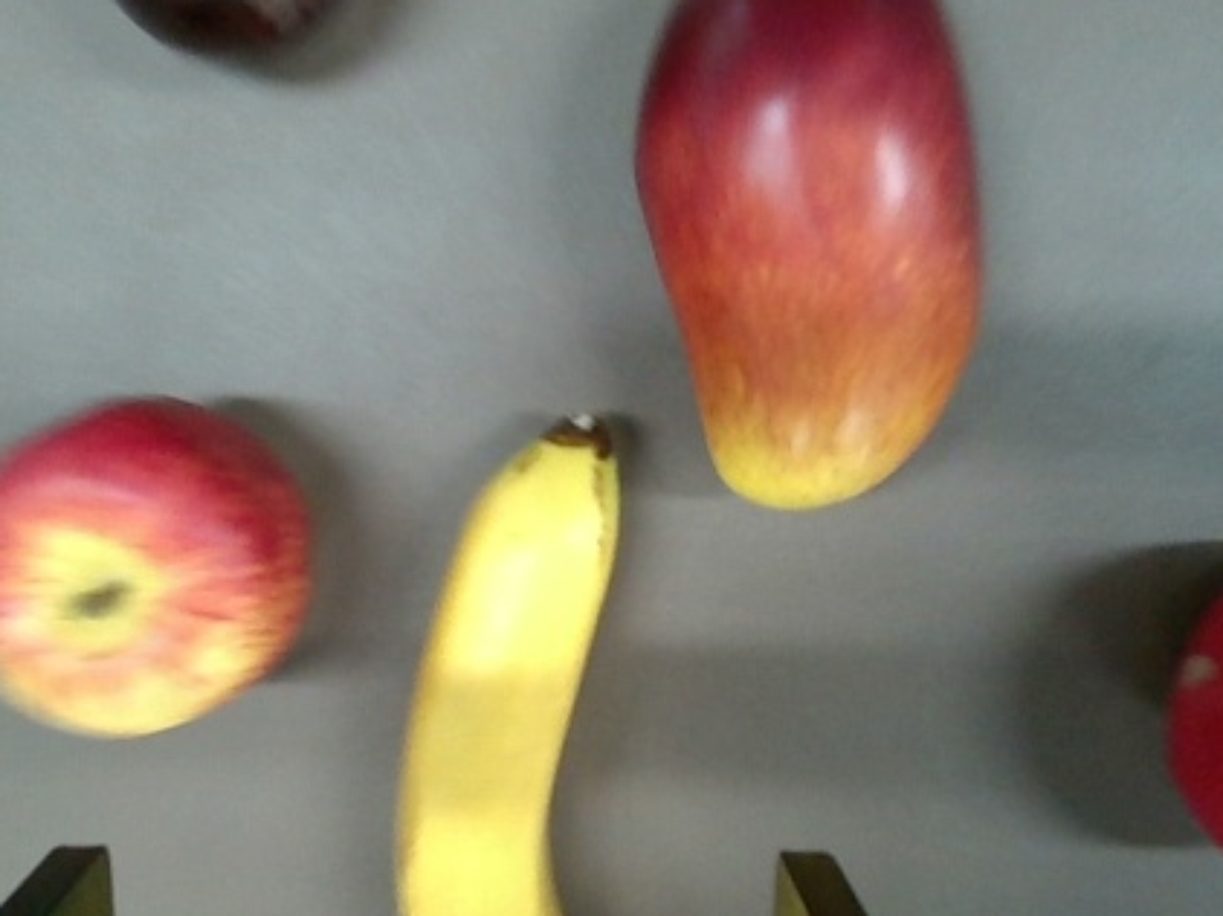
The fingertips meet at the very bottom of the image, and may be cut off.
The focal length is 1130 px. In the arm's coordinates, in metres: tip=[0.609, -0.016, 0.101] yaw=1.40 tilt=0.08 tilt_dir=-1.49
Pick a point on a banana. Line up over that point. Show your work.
Banana: at (497, 792)
Where the gripper would land: (497, 718)
Offset right in the image ≈ -0.001 m
Offset up in the image ≈ -0.017 m
Image right, in the arm's axes = (cos(yaw), sin(yaw)) = (cos(1.40), sin(1.40)) = (0.170, 0.985)
Image up, in the arm's axes = (-sin(yaw), cos(yaw)) = (-0.985, 0.170)
Move = offset right × image right + offset up × image up = -0.001 × (0.170, 0.985) + (-0.017) × (-0.985, 0.170) = (0.017, -0.004) m
Target = tip + move = (0.609, -0.016) + (0.017, -0.004) = (0.626, -0.020) m
Length of the move = √(0.017² + (-0.004)²) = 0.017 m
Lined up before moving (within 0.02 m)? 0.017 < 0.02, so yes
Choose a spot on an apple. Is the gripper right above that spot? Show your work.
Apple: at (126, 566)
Where the gripper would land: (497, 718)
Offset right in the image ≈ -0.072 m
Offset up in the image ≈ 0.040 m
Image right, in the arm's axes = (cos(yaw), sin(yaw)) = (cos(1.40), sin(1.40)) = (0.170, 0.985)
Image up, in the arm's axes = (-sin(yaw), cos(yaw)) = (-0.985, 0.170)
Move = offset right × image right + offset up × image up = -0.072 × (0.170, 0.985) + 0.040 × (-0.985, 0.170) = (-0.052, -0.064) m
Target = tip + move = (0.609, -0.016) + (-0.052, -0.064) = (0.557, -0.080) m
Length of the move = √((-0.052)² + (-0.064)²) = 0.082 m
Lined up (within 0.02 m)? 0.082 ≥ 0.02, so no
